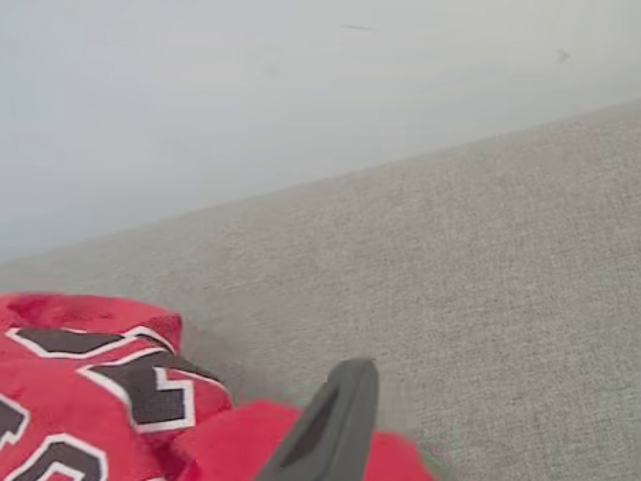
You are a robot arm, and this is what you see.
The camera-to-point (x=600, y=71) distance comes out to 52 cm.
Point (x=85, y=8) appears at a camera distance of 55 cm.
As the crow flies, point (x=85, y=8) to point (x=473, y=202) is 34 cm.
